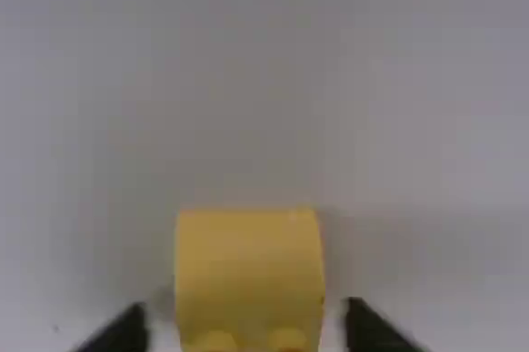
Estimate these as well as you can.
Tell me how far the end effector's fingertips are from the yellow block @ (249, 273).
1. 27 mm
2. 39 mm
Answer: 1. 27 mm
